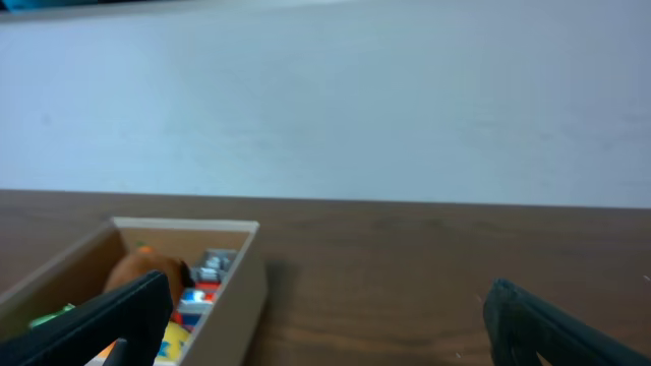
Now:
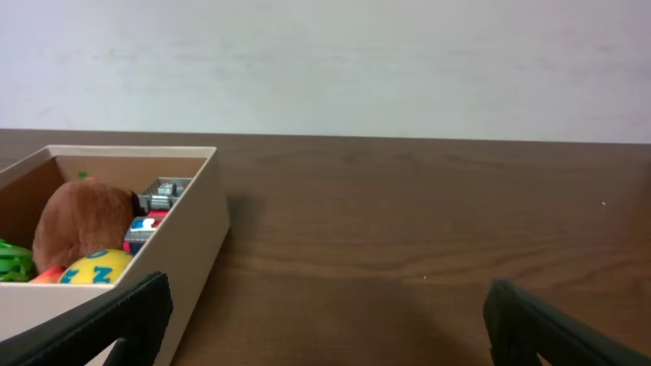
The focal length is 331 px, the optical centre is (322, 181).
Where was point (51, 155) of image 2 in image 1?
[116, 227]
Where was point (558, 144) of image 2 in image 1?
[591, 210]
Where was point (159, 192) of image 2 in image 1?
[208, 265]
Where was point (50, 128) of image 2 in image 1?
[107, 191]
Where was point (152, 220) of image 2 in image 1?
[201, 292]
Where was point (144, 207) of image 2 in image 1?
[194, 279]
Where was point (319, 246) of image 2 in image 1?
[352, 318]
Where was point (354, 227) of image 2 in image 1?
[385, 298]
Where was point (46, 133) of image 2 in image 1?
[103, 196]
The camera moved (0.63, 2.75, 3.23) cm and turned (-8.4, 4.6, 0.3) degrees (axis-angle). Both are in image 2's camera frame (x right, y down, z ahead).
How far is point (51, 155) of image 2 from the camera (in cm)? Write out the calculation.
Same point in image 1: (116, 227)
Lens distortion: small
With the camera's turn undone = (116, 227) rotated by (8.4, -4.6, -0.3) degrees = (80, 181)
Disparity in x = 80 - 51 = 29 px
Pixels from centre = 80 - 322 = -242 px
Depth = (focal length * move right - pixels from centre * move ahead) / disparity = (331 * 0.63 - (-242) * 3.23) / 29 = (208.53 - (-781.66)) / 29 = 990.19 / 29 = 34.1 cm
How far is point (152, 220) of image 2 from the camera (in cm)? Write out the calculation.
Same point in image 1: (201, 292)
Lens distortion: small
With the camera's turn undone = (201, 292) rotated by (8.4, -4.6, -0.3) degrees = (176, 244)
Disparity in x = 176 - 152 = 24 px
Pixels from centre = 176 - 322 = -146 px
Depth = (focal length * move right - pixels from centre * move ahead) / disparity = (331 * 0.63 - (-146) * 3.23) / 24 = (208.53 - (-471.58)) / 24 = 680.11 / 24 = 28.3 cm
